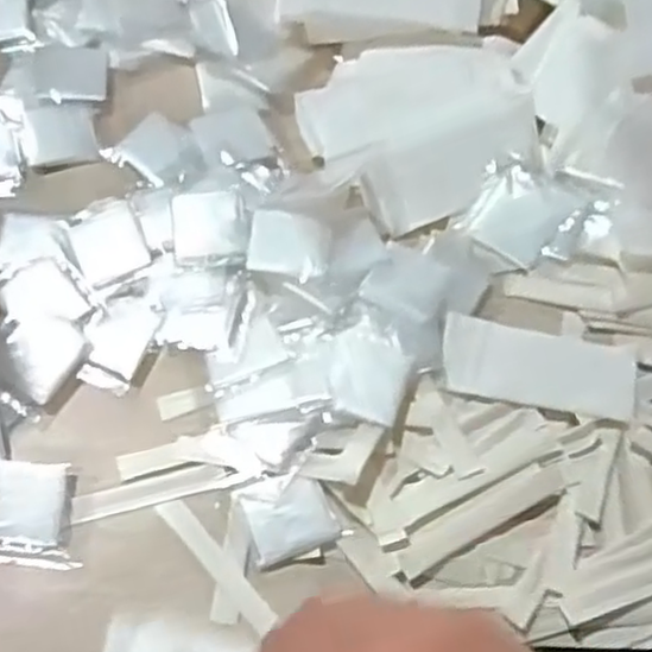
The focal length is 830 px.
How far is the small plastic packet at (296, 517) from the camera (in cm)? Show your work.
Endpoints: (251, 547), (337, 515)
Actual size ~ 4.5 cm
Size in pixels = sqrt((337 - 251)**2 + (547 - 515)**2) = 92 px
Distance from the camera = focal length * actual size / size in pixels = 830 * 4.5 / 92 = 40.6 cm
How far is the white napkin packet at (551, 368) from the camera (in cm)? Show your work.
Endpoints: (442, 349), (635, 390)
Actual size ~ 10.2 cm
Size in pixels = sqrt((635 - 442)**2 + (390 - 349)**2) = 197 px
Distance from the camera = focal length * actual size / size in pixels = 830 * 10.2 / 197 = 43.0 cm
